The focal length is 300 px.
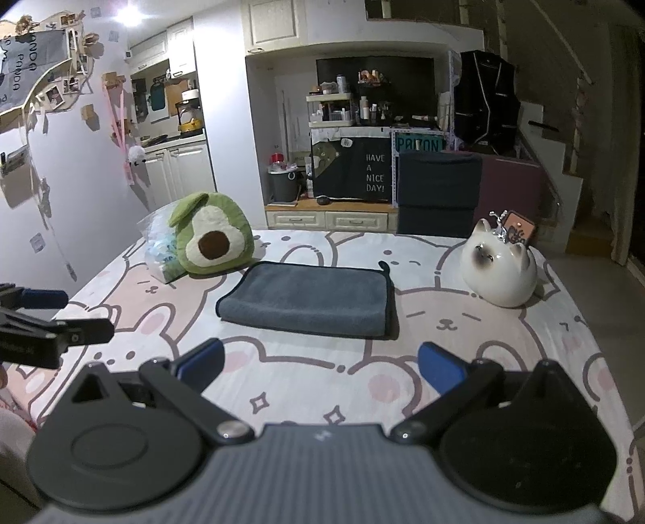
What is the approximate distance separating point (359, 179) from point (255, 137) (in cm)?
86.9

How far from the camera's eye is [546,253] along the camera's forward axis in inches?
78.05

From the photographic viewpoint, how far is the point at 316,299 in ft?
1.728

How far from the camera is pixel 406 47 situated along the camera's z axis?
1.679 metres

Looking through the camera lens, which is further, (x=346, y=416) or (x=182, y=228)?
(x=182, y=228)

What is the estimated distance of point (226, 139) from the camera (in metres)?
2.165

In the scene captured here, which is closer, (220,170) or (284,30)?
(284,30)

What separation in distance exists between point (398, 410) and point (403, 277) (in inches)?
11.89

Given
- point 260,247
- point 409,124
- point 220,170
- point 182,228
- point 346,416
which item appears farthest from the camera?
point 220,170

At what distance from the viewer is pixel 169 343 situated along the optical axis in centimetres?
46.4

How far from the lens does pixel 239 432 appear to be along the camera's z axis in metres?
0.054

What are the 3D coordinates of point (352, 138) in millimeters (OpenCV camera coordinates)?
(217, -911, 2073)

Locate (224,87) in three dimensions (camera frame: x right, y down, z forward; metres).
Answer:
(-0.747, -1.339, 1.932)

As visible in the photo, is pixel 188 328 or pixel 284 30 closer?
pixel 188 328

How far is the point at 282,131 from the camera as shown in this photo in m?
2.470

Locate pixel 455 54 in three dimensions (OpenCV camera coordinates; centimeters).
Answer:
(86.5, -137.0, 147.5)

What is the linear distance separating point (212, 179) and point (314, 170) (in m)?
0.890

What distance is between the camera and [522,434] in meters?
0.045

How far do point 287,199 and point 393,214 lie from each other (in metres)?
0.871

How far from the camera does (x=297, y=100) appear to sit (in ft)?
7.611

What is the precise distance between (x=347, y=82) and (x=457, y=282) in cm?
196.8

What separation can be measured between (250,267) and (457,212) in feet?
3.388

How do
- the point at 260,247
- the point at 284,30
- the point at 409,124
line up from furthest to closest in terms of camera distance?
the point at 409,124, the point at 284,30, the point at 260,247
